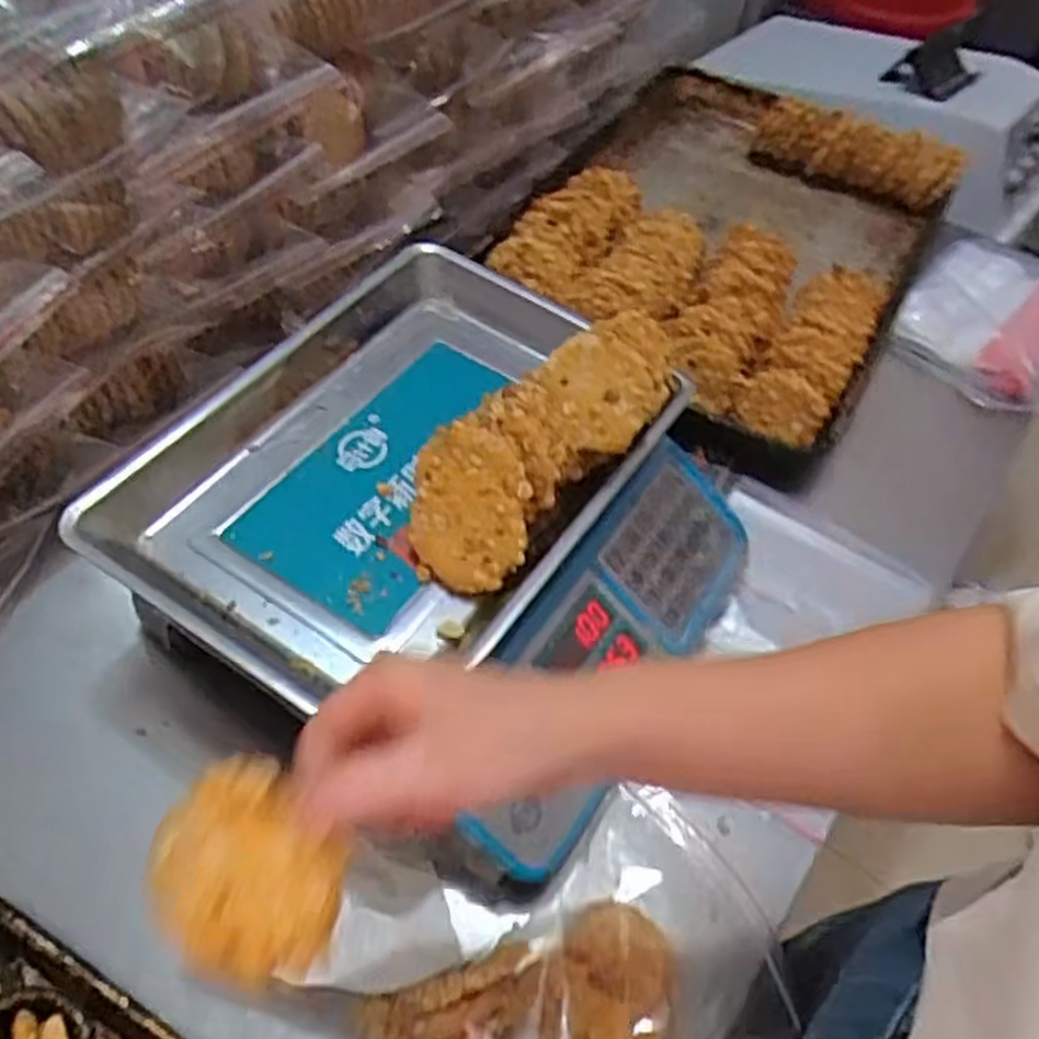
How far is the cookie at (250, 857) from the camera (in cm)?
33.3
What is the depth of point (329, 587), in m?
0.565
